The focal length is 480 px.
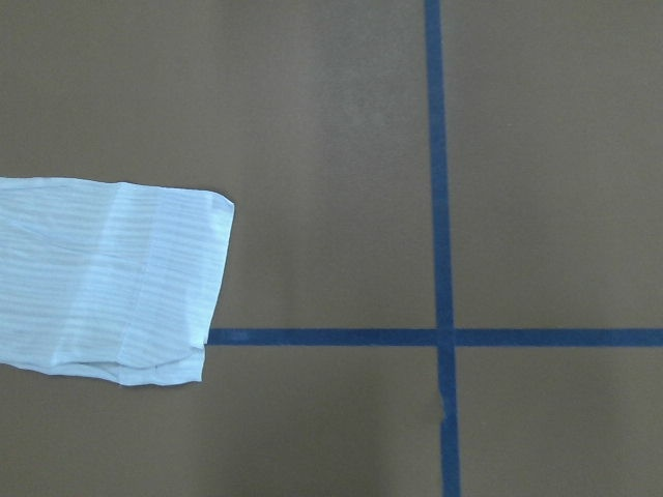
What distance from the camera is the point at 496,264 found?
0.923ft

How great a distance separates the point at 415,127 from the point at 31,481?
31.7cm

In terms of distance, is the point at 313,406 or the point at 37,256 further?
the point at 37,256

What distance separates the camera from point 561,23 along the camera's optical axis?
0.985 ft

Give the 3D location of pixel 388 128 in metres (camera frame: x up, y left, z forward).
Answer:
(0.074, -0.035, 0.299)

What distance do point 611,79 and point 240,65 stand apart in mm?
232

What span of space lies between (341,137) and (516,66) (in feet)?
0.385

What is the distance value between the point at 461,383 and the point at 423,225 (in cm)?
9.4

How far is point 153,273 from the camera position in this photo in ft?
0.973

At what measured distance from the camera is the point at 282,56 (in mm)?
313

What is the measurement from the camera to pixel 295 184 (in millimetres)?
299

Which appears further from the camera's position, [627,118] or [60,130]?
[60,130]

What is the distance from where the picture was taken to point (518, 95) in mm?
296

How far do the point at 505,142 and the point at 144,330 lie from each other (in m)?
0.247

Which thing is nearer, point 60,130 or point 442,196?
point 442,196

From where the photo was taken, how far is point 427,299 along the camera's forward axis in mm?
282

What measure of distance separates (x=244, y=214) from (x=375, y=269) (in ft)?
0.288

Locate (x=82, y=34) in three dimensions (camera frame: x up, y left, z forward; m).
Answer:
(0.146, 0.172, 0.328)

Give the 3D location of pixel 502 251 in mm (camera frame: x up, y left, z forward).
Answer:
(-2, -100, 282)

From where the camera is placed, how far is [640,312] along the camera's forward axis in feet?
0.889

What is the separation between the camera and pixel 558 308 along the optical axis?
27.5 cm
